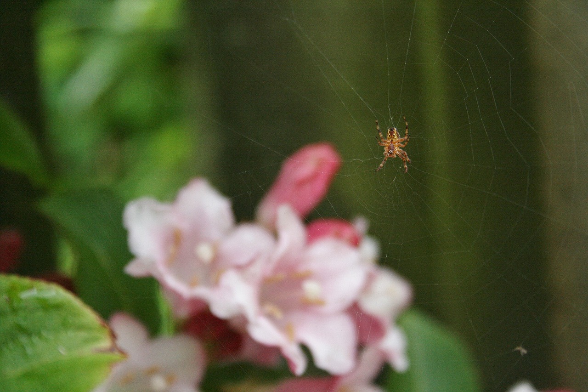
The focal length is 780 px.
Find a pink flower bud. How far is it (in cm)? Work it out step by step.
Position in the image: (301, 182)
Edges: (260, 222), (334, 148)
Span in pixels = √((334 - 260)² + (222 - 148)²) = 105 px
Physical span ≈ 2.3 cm
Depth = focal length · physical span / span in pixels = 780 · 2.3 / 105 = 17.1 cm
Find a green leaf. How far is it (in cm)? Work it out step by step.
Position in the image: (103, 255)
Edges: (67, 191), (152, 332)
Span in pixels = √((152 - 67)² + (332 - 191)²) = 165 px
Physical span ≈ 3.4 cm
Depth = focal length · physical span / span in pixels = 780 · 3.4 / 165 = 16.1 cm
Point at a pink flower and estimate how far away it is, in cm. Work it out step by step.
Position in the image: (307, 298)
Edges: (287, 205), (319, 366)
Span in pixels = √((319 - 287)² + (366 - 205)²) = 164 px
Physical span ≈ 3.4 cm
Depth = focal length · physical span / span in pixels = 780 · 3.4 / 164 = 16.2 cm
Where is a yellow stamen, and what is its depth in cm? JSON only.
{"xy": [174, 247], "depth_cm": 16.2}
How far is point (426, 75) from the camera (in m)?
0.250
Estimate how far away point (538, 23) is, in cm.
23.4
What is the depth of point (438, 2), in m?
0.225
